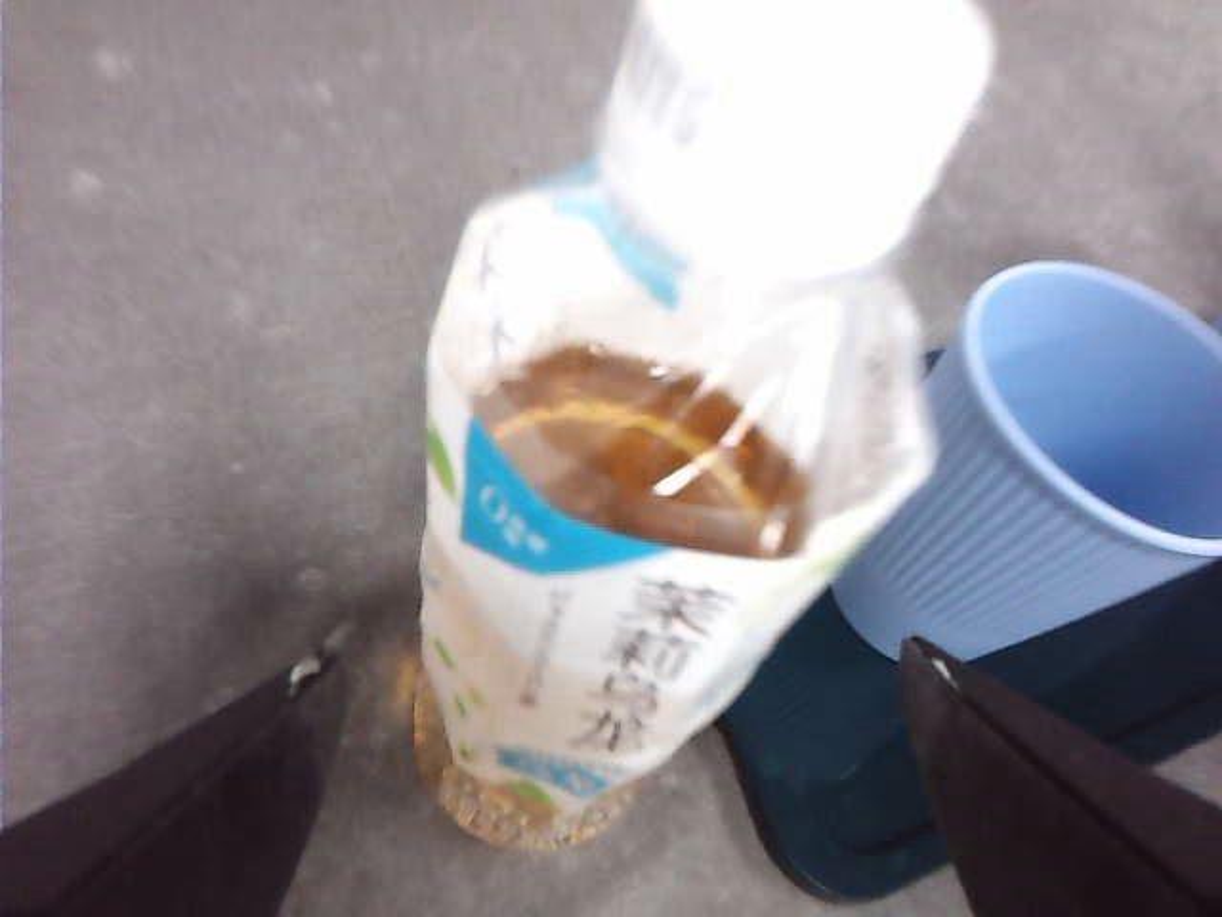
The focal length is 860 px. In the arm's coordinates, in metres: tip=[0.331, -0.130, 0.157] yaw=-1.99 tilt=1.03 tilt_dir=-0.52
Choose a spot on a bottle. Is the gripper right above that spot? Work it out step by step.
Bottle: at (648, 518)
Going straight down, the gripper lands at: (632, 668)
Offset right in the image ≈ -0.005 m
Offset up in the image ≈ -0.002 m
Image right, in the arm's axes = (cos(yaw), sin(yaw)) = (cos(-1.99), sin(-1.99)) = (-0.407, -0.913)
Image up, in the arm's axes = (-sin(yaw), cos(yaw)) = (0.913, -0.407)
Move = offset right × image right + offset up × image up = -0.005 × (-0.407, -0.913) + (-0.002) × (0.913, -0.407) = (0.000, 0.005) m
New position = tip + move = (0.331, -0.130) + (0.000, 0.005) = (0.331, -0.125) m
Length of the move = √(0.000² + 0.005²) = 0.005 m
Lined up (within 0.02 m)? 0.005 < 0.02, so yes
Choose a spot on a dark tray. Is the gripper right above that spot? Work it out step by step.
Dark tray: at (858, 763)
Going straight down, the gripper lands at: (632, 668)
Offset right in the image ≈ 0.090 m
Offset up in the image ≈ 0.035 m (as if seen from straight overhead; perspective puts the point's pixel below the landing spot)
Image right, in the arm's axes = (cos(yaw), sin(yaw)) = (cos(-1.99), sin(-1.99)) = (-0.407, -0.913)
Image up, in the arm's axes = (-sin(yaw), cos(yaw)) = (0.913, -0.407)
Move = offset right × image right + offset up × image up = 0.090 × (-0.407, -0.913) + 0.035 × (0.913, -0.407) = (-0.005, -0.096) m
New position = tip + move = (0.331, -0.130) + (-0.005, -0.096) = (0.326, -0.226) m
Length of the move = √((-0.005)² + (-0.096)²) = 0.096 m
Lined up (within 0.02 m)? 0.096 ≥ 0.02, so no
